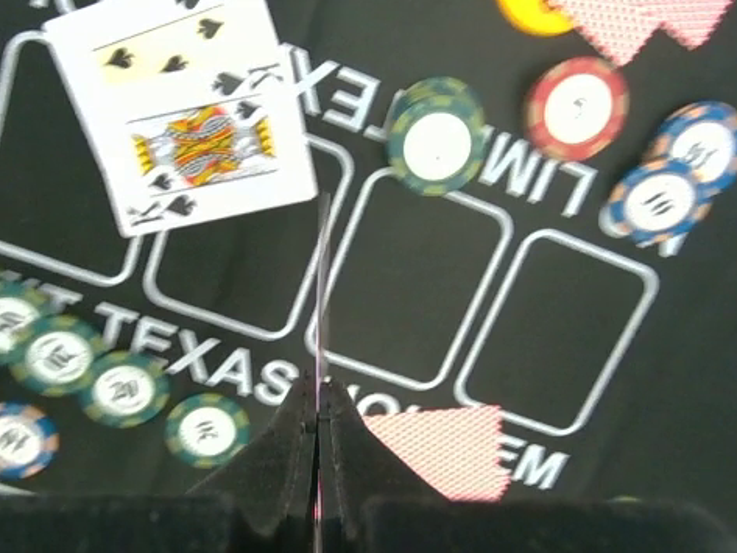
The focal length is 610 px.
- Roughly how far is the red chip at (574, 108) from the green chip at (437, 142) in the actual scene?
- Roughly 5.8 cm.
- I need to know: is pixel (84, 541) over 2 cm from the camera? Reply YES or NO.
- YES.
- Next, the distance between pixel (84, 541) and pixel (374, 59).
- Roughly 25.5 cm.
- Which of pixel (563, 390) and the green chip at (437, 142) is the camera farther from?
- Pixel (563, 390).
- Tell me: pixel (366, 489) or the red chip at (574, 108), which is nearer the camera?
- Pixel (366, 489).
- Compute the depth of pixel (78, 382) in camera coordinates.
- Roughly 27.3 cm.
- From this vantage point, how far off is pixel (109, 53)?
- Roughly 24.9 cm.
